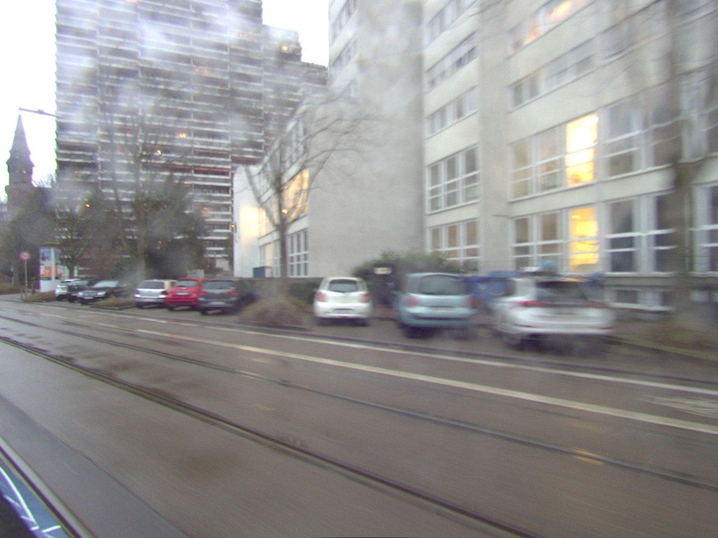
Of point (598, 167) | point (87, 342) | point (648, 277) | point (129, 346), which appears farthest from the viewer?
point (598, 167)

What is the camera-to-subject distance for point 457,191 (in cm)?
2427

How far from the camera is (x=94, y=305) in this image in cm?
2347

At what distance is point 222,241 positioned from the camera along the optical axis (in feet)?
233

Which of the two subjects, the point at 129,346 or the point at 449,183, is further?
the point at 449,183

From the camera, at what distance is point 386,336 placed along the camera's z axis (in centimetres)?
1136

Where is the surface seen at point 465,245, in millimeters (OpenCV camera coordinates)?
(5698, -1224, 23767)

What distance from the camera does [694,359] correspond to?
744cm

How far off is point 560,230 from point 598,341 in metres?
17.4

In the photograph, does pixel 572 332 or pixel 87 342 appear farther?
pixel 87 342

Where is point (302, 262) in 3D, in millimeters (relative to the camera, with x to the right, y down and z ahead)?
(-3488, -418, 27946)

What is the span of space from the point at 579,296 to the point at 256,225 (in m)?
38.3

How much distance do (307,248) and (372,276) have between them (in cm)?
757

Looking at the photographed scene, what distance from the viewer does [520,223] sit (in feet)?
75.5

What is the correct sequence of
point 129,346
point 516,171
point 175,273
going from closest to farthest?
point 129,346, point 516,171, point 175,273

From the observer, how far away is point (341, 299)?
13.6m

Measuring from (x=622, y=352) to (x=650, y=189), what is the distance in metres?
10.1

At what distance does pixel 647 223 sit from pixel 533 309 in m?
10.8

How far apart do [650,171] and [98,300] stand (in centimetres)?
2762

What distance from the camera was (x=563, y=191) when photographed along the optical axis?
64.1 feet

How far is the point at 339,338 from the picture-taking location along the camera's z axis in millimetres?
11025

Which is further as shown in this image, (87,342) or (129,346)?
(87,342)

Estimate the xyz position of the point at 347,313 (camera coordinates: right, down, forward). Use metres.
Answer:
(-0.36, 1.29, 13.55)
